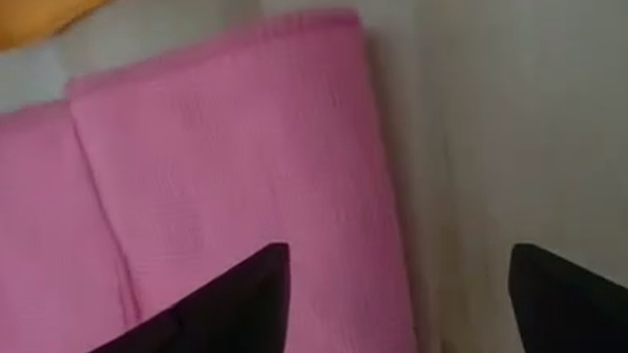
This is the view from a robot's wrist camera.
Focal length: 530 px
The photo places pixel (x=199, y=313) at a depth of three inches.
The photo places pixel (x=576, y=184) at a depth of five inches.
The photo places pixel (x=580, y=220) at a depth of five inches.
